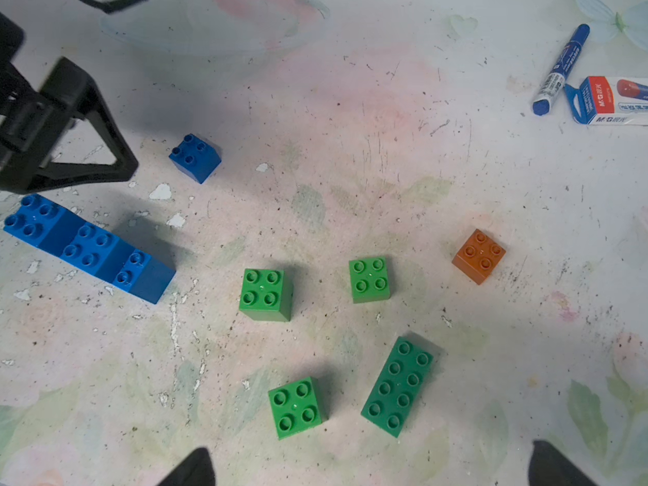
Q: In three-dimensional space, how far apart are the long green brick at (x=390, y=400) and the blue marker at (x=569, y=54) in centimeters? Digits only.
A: 37.5
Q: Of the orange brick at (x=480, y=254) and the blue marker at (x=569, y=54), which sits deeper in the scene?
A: blue marker
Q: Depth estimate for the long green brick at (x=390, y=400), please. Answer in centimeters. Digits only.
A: 26.2
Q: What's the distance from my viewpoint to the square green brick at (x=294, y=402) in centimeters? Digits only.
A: 24.6
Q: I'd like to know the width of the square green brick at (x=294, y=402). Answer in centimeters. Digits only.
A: 3.3
